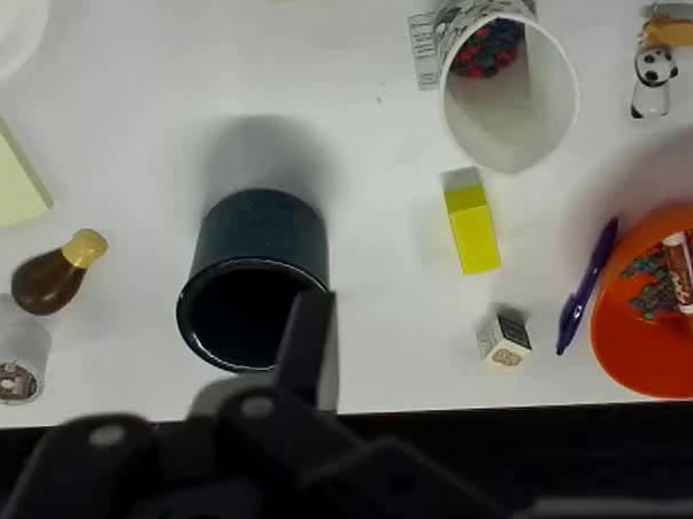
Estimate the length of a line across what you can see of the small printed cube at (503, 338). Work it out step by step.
Real span ≈ 4.8 cm
Endpoints: (503, 308), (503, 368)
Span in pixels = 368 − 308 = 60 px
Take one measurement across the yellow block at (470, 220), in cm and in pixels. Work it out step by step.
Real span ≈ 6.6 cm
Endpoints: (463, 188), (483, 271)
Span in pixels = √((483 − 463)² + (271 − 188)²) = 85 px
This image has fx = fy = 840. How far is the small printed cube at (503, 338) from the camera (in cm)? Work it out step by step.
Depth = focal length × real span / span in pixels = 840 × 4.8 / 60 = 67.2 cm
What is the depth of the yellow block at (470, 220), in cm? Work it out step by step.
Depth = focal length × real span / span in pixels = 840 × 6.6 / 85 = 65.2 cm
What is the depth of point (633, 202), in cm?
64.5
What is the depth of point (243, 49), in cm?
54.9
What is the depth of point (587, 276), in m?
0.677
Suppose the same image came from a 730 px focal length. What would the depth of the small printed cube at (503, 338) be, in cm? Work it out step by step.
Depth = focal length × real span / span in pixels = 730 × 4.8 / 60 = 58.4 cm
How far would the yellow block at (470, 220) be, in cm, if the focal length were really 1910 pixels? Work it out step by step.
Depth = focal length × real span / span in pixels = 1910 × 6.6 / 85 = 148.3 cm
